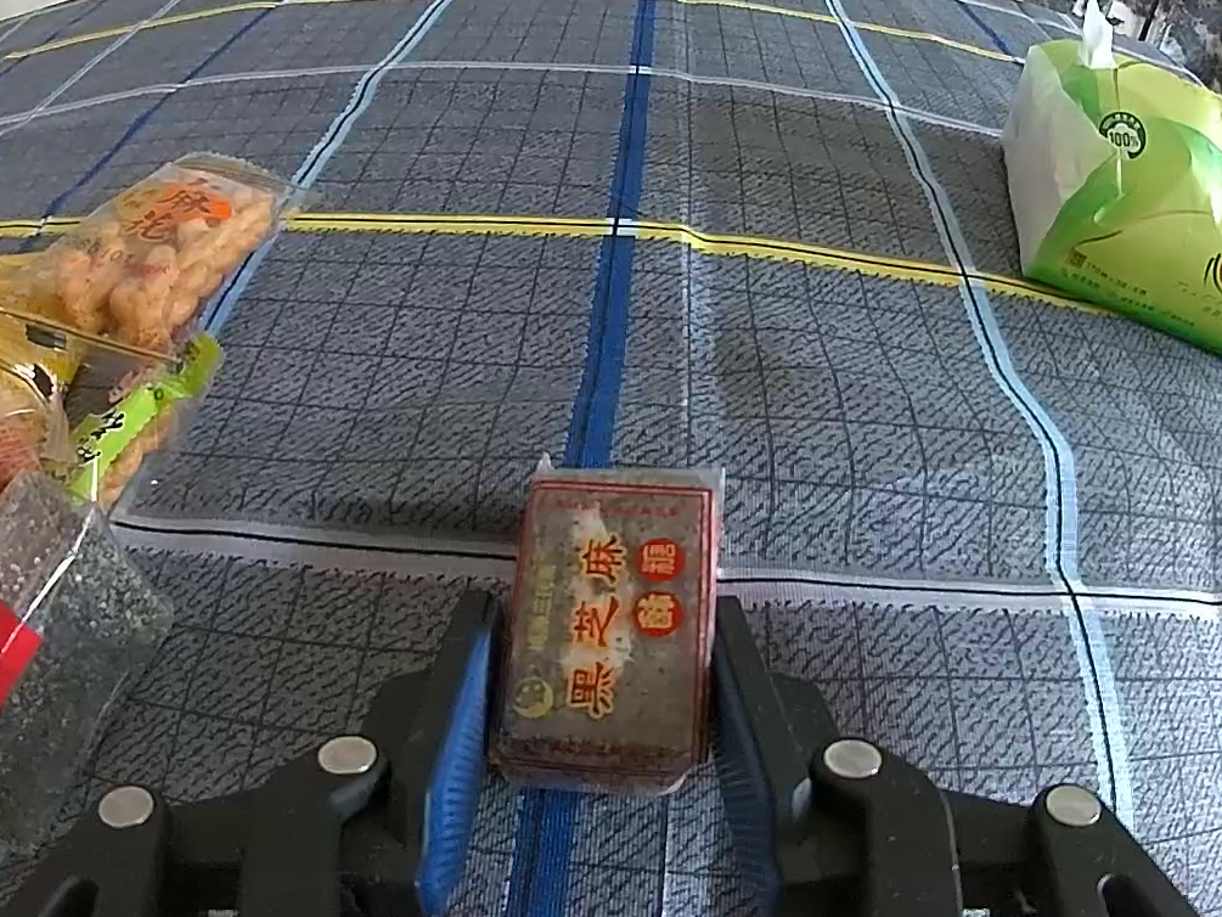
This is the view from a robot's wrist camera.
Teleop here, how wide is the red packet seen at [612, 611] so I can set the jaws (mm)? A rough figure will do.
Answer: roughly 29 millimeters
What's the distance from my viewpoint to the red packet seen at [612, 611] (mm)? A rough figure will do.
Answer: roughly 107 millimeters
How far is the green pack seen at [1159, 204] from where the picture was taken (mm)? A rough figure will do.
Answer: roughly 163 millimeters
